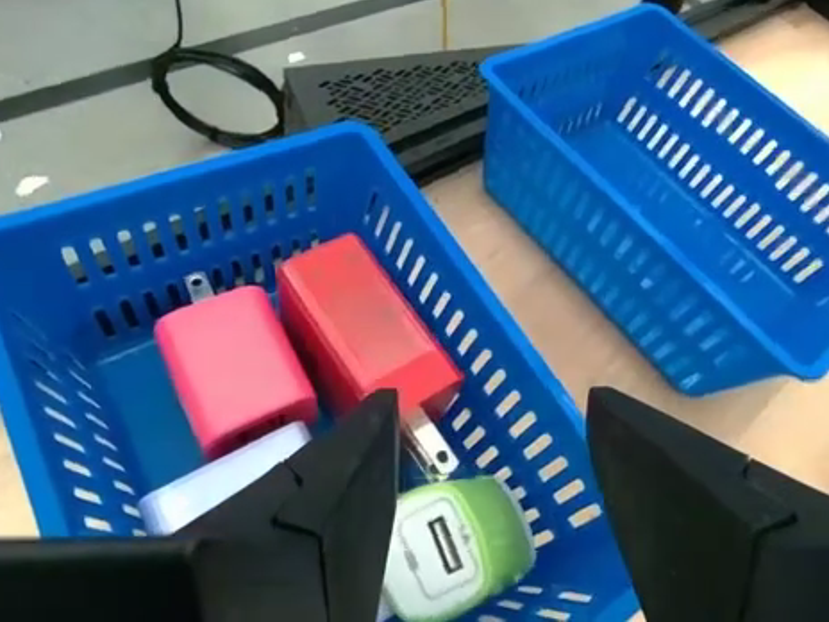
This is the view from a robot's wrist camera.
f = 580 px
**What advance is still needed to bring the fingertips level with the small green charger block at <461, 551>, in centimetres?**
0.8

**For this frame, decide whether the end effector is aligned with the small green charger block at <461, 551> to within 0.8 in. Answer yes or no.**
no

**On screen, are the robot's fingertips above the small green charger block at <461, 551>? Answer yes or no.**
yes

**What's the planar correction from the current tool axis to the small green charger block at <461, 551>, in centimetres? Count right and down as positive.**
-0.5, 4.1

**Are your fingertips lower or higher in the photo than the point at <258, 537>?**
higher

